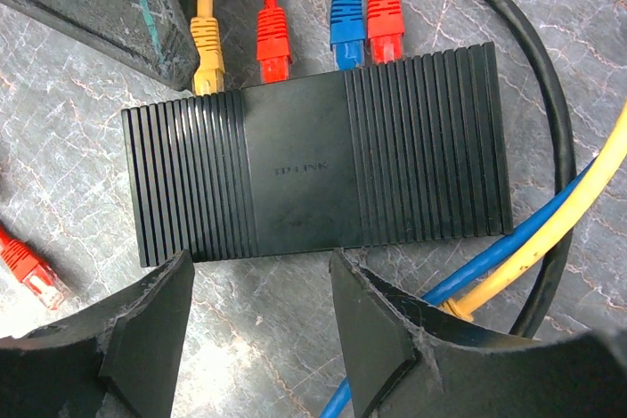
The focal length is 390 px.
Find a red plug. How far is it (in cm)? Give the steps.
Pixel: (384, 27)
Opposite edges: (367, 32), (403, 32)
Size in pixels = 403 − 367 = 36 px
Actual size ≈ 1.3 cm
Depth = focal length × actual size ÷ size in pixels = 390 × 1.3 ÷ 36 = 14.1 cm
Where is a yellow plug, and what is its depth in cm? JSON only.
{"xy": [205, 28], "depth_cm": 15.8}
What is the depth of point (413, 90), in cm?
13.6
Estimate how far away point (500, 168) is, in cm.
13.0
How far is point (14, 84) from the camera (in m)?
0.20
